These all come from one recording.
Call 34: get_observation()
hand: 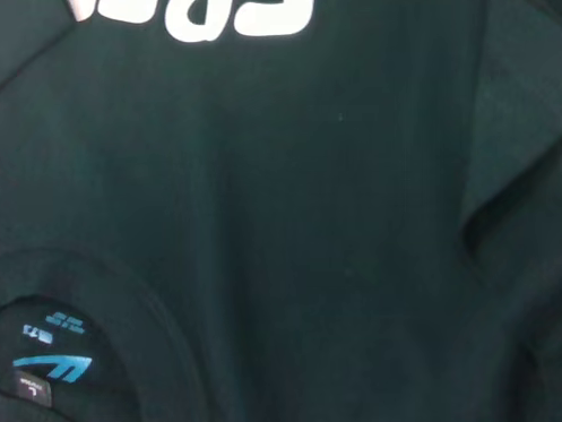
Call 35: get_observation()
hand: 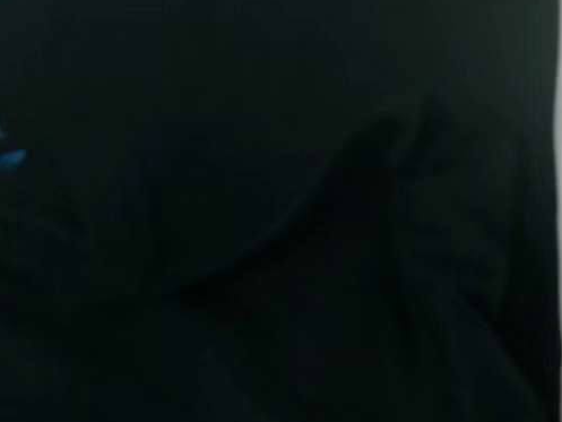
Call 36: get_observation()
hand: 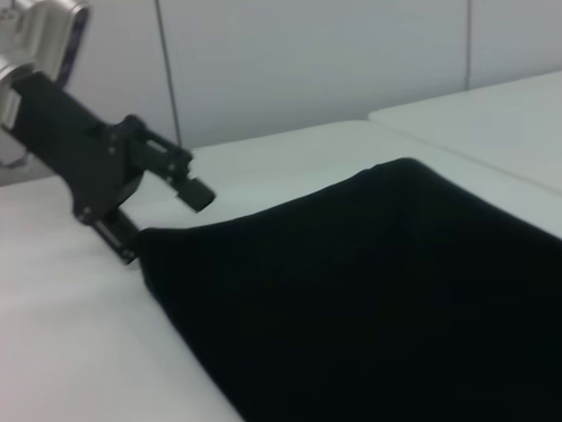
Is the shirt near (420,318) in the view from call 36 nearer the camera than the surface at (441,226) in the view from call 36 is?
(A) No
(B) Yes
(B)

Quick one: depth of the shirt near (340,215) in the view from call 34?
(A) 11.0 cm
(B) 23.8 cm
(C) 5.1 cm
(B)

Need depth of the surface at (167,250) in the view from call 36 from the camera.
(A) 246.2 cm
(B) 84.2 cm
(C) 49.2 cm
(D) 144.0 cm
(C)

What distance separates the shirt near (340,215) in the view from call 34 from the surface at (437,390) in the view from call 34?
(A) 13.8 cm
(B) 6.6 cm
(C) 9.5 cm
(B)

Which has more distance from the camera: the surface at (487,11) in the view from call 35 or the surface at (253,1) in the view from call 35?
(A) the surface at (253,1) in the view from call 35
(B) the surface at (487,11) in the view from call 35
(A)

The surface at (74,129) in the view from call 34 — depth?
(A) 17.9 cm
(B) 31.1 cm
(B)

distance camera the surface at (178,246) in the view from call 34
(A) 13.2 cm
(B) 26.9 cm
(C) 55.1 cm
(B)

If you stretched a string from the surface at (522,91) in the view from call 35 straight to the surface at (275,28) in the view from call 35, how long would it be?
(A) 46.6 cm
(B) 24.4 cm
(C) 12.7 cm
(C)

